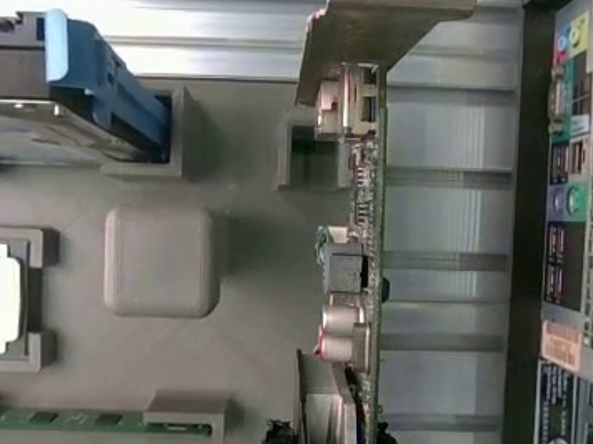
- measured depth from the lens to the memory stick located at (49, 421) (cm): 29.0
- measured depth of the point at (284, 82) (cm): 31.5
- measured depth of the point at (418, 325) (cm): 31.7
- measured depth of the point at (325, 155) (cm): 29.8
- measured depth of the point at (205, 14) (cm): 31.4
